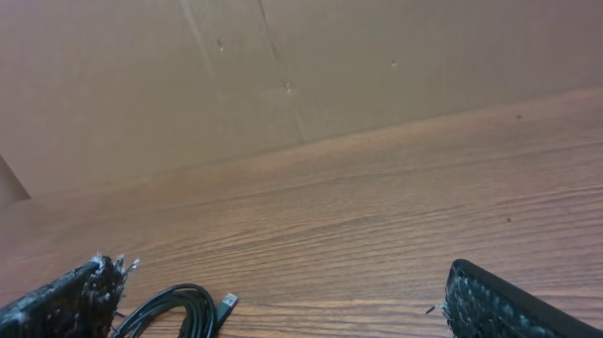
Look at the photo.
What distance separates the coil at (174,313) from the camera? I need it in cm.
=> 35.8 cm
Does the hand have to go higher or lower in its camera image to point at the coil at (174,313)?
=> Down
how far ahead of the gripper tips is the USB plug at (228,305) along its axis
I need it in cm.
=> 17.2 cm
Across and up/down, how far is the USB plug at (228,305) from where the TCP is pointing? I need it in cm.
=> Left: 6.3 cm, then down: 21.2 cm
